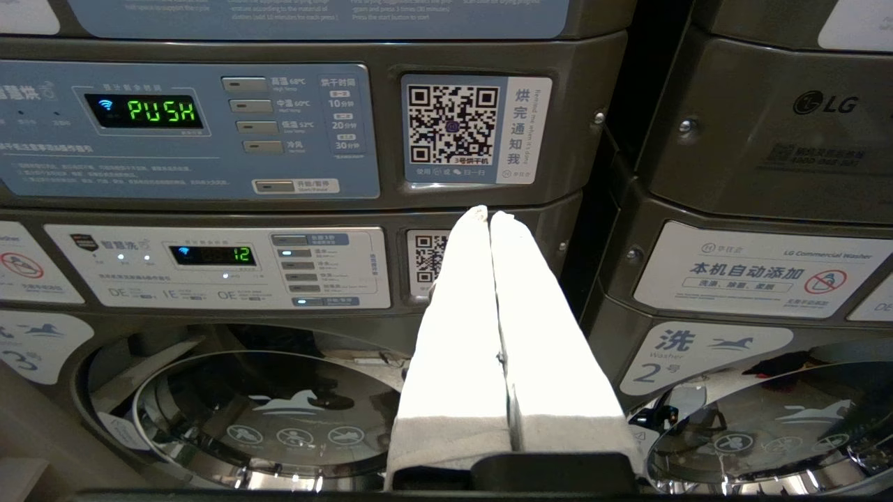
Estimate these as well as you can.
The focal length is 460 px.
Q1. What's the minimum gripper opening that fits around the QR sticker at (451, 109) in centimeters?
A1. Around 6 cm.

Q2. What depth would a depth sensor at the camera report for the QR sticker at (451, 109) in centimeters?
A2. Around 31 cm.

